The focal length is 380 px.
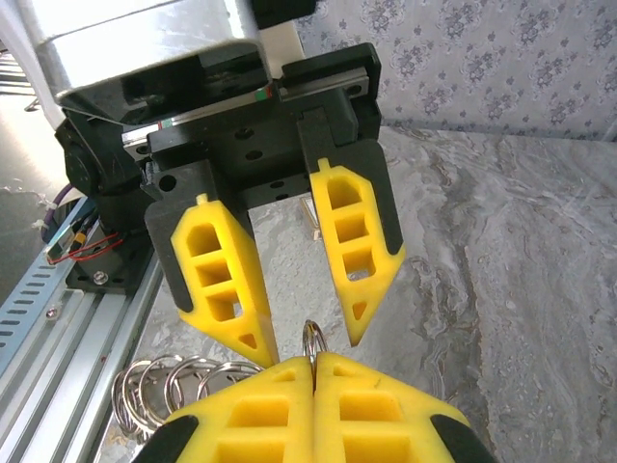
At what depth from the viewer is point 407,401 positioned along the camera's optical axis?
6.8 cm

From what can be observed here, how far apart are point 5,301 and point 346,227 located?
39.2 centimetres

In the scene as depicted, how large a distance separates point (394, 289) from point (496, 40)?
0.456m

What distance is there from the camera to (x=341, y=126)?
127 millimetres

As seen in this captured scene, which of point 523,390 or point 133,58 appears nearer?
point 133,58

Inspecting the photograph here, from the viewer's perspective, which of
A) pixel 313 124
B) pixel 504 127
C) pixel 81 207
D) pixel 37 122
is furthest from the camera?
pixel 504 127

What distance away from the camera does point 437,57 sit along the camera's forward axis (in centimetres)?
60.6

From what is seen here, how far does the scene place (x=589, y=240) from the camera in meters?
0.470

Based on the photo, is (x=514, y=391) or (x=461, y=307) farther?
(x=461, y=307)

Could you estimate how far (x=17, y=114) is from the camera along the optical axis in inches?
23.56

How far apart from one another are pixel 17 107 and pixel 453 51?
2.350ft

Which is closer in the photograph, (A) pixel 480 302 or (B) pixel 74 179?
(B) pixel 74 179

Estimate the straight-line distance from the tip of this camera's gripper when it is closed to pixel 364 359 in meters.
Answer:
0.263

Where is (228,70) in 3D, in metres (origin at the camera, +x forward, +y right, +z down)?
(0.090, -0.020, -0.039)

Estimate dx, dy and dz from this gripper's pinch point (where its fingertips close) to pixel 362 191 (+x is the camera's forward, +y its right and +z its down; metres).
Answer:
(0.032, 0.017, -0.049)

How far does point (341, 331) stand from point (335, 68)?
27.3 centimetres

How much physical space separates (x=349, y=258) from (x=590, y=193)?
57.5cm

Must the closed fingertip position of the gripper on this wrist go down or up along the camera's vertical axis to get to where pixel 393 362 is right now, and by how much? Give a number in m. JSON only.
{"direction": "down", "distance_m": 0.082}

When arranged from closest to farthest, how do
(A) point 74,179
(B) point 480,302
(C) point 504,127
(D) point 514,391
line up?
(D) point 514,391
(A) point 74,179
(B) point 480,302
(C) point 504,127

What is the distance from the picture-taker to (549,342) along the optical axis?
1.188 feet

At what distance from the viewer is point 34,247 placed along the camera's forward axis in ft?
1.343

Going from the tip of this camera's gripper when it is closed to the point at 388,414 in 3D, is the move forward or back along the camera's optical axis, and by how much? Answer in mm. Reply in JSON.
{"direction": "back", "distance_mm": 23}

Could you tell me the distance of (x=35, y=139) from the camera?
1.809ft

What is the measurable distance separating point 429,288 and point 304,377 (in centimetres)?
34.8

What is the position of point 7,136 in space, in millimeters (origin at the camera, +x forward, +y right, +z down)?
(553, -449, -142)

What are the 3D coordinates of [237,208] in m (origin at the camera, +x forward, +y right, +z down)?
(0.156, -0.030, -0.010)

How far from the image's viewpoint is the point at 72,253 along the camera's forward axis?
374 millimetres
